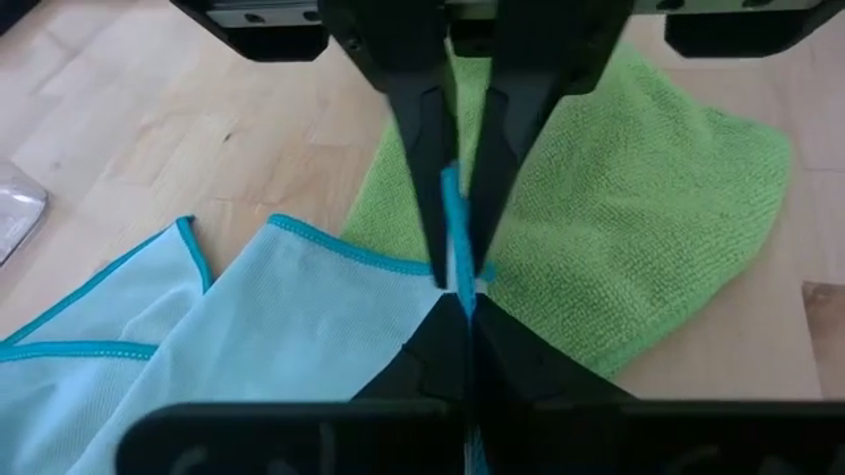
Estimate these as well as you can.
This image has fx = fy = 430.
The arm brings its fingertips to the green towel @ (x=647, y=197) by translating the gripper 7.7 cm right, 1.4 cm up and 6.8 cm forward.
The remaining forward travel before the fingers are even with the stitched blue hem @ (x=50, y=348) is 6.5 cm.
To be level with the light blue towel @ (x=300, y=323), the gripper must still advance 5.3 cm.
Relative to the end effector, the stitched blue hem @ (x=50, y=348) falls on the left.
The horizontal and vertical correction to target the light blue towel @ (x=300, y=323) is 6.1 cm left and 3.4 cm down.
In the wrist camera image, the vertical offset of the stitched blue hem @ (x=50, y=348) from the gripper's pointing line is 5.5 cm down.
